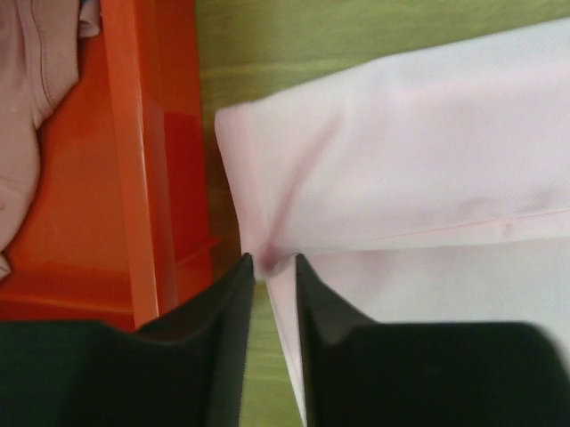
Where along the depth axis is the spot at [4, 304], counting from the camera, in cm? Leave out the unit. 26.3
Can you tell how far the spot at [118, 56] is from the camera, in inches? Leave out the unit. 4.6
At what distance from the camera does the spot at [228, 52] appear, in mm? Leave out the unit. 187
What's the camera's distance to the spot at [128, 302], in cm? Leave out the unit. 23.3
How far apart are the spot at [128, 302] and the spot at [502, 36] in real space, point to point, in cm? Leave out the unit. 25.7
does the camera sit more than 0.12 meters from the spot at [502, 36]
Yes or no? Yes.
